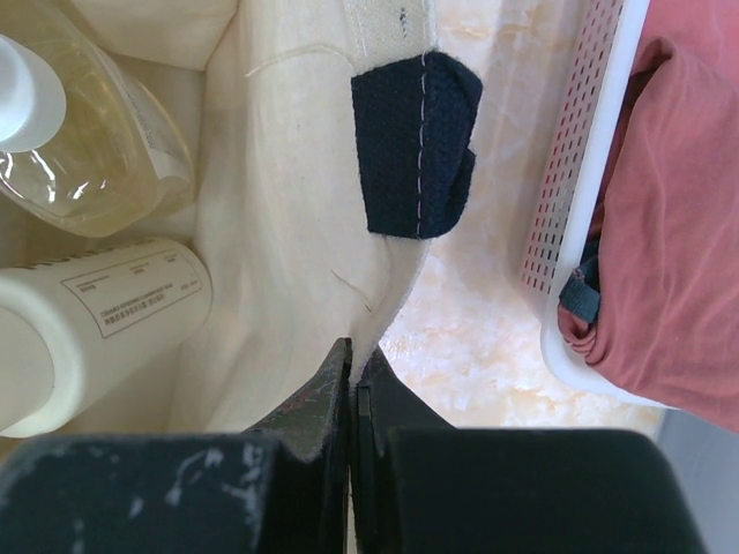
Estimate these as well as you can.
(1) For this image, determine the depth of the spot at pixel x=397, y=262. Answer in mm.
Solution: 114 mm.
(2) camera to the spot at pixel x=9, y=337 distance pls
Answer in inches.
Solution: 6.1 in.
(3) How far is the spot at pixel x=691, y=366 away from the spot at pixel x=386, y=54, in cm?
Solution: 25.7 cm.
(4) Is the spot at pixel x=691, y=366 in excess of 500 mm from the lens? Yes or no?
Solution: No.
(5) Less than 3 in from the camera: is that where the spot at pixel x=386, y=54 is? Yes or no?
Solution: No.
